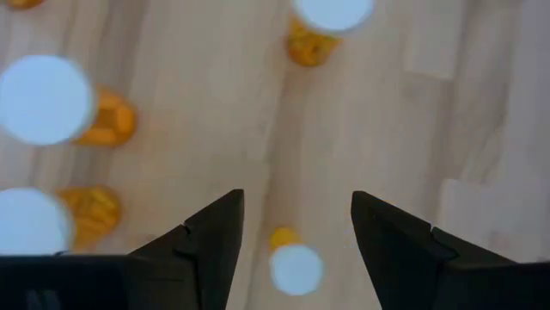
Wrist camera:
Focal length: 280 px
Q1. what sideways move puts the gripper in line with the white cap at (x=48, y=108) (cm)?
A1. left by 12.3

Q2. I'm the arm. In my wrist camera, how far is the white cap at (x=48, y=108) above or below where I'm pointing (cm)?
A2. up by 3.2

Q3. Forward distance along the gripper's axis, fingertips to the white cap at (x=48, y=108) (cm)?
A3. 3.8

